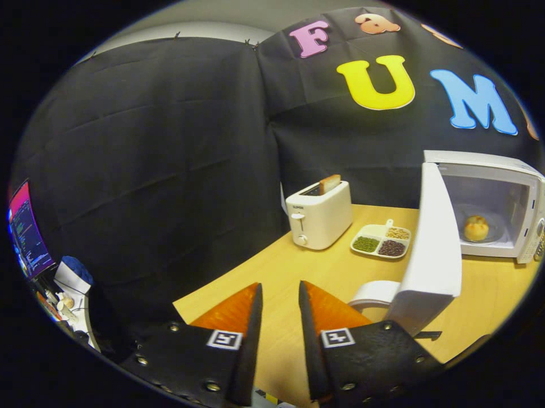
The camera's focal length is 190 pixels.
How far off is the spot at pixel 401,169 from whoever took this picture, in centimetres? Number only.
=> 57.2
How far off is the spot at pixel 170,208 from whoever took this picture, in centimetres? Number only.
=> 64.0
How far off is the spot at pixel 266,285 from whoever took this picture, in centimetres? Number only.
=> 39.0
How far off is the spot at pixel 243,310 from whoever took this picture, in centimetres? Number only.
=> 9.7
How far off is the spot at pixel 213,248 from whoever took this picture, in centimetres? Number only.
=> 76.1
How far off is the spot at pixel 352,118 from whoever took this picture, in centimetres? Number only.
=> 63.1
